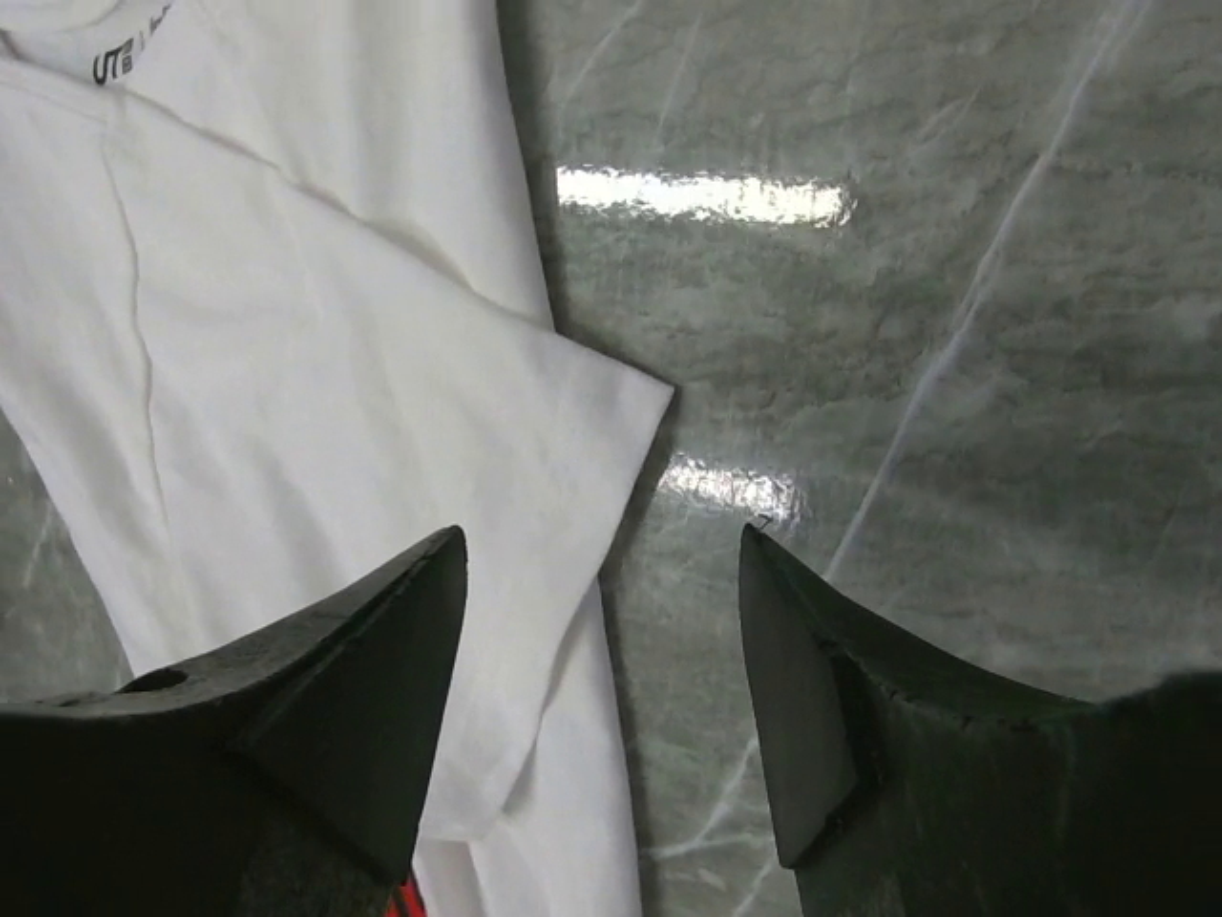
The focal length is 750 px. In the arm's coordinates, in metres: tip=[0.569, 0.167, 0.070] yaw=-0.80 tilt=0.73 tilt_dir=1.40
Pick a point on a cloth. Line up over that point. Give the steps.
Cloth: at (287, 363)
Going straight down, the gripper lands at: (694, 476)
Offset right in the image ≈ -0.139 m
Offset up in the image ≈ 0.018 m
Image right, in the arm's axes = (cos(yaw), sin(yaw)) = (cos(-0.80), sin(-0.80)) = (0.697, -0.717)
Image up, in the arm's axes = (-sin(yaw), cos(yaw)) = (0.717, 0.697)
Move = offset right × image right + offset up × image up = -0.139 × (0.697, -0.717) + 0.018 × (0.717, 0.697) = (-0.084, 0.112) m
Target = tip + move = (0.569, 0.167) + (-0.084, 0.112) = (0.485, 0.279) m
Length of the move = √((-0.084)² + 0.112²) = 0.140 m
Lined up before the move (within 0.02 m)? 0.140 ≥ 0.02, so no
